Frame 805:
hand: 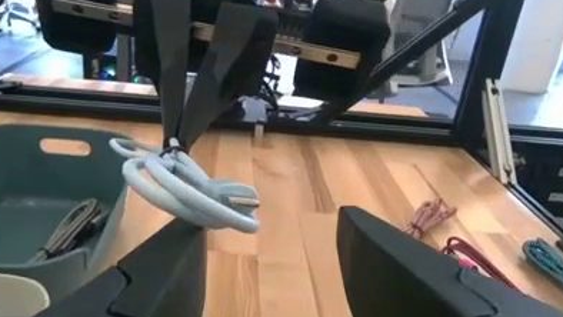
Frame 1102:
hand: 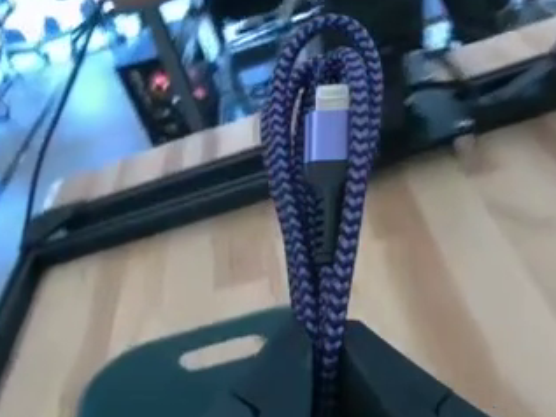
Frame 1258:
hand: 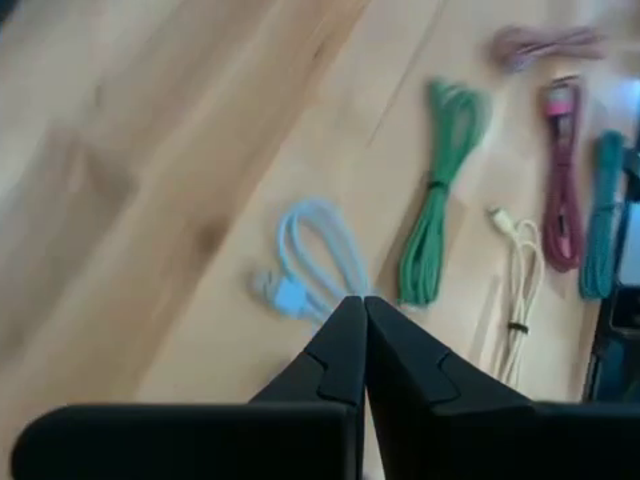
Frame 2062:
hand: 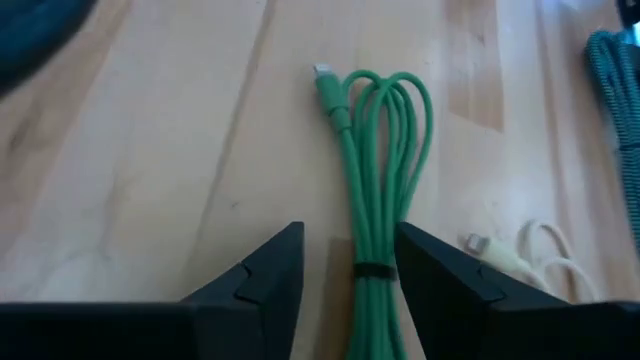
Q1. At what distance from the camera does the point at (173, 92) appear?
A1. The z-distance from the camera to the point at (173, 92) is 10.6 centimeters.

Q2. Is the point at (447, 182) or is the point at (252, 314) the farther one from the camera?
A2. Between the point at (447, 182) and the point at (252, 314), the greater distance from the camera belongs to the point at (447, 182).

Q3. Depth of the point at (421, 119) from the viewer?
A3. From where the picture was taken, the point at (421, 119) is about 14.5 centimeters away.

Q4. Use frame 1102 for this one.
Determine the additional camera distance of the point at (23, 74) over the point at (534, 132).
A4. The range offset of the point at (23, 74) beyond the point at (534, 132) is 424.6 centimeters.

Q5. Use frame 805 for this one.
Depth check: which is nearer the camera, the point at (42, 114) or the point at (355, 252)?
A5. Of the point at (42, 114) and the point at (355, 252), the camera is closer to the point at (355, 252).

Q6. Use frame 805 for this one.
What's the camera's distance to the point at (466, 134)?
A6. The point at (466, 134) lies at roughly 71.3 centimeters from the camera.

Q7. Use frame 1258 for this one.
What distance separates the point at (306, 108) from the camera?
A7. The point at (306, 108) is at a depth of 24.0 centimeters.

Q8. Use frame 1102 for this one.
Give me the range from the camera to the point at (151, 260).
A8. The distance between the lens and the point at (151, 260) is 52.2 centimeters.

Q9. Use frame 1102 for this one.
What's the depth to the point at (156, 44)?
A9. The distance from the camera to the point at (156, 44) is 180.7 centimeters.

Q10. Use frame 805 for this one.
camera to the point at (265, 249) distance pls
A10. The point at (265, 249) appears at a camera distance of 42.5 centimeters.

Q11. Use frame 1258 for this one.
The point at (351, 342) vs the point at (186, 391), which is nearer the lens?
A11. The nearer to the camera, of the point at (351, 342) and the point at (186, 391), is the point at (351, 342).

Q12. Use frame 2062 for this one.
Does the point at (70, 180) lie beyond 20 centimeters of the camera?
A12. no

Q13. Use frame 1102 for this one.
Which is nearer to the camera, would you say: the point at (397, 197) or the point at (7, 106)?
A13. Measured from the camera, the closer of the point at (397, 197) and the point at (7, 106) is the point at (397, 197).

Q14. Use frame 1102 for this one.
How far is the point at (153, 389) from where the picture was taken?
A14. Along the camera's viewing axis, the point at (153, 389) is 31.1 centimeters out.

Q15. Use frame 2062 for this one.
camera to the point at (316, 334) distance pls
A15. Along the camera's viewing axis, the point at (316, 334) is 10.2 centimeters out.

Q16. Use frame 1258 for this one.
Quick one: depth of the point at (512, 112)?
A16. The point at (512, 112) is at a depth of 34.2 centimeters.

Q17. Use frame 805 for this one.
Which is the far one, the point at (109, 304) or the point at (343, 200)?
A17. Between the point at (109, 304) and the point at (343, 200), the greater distance from the camera belongs to the point at (343, 200).

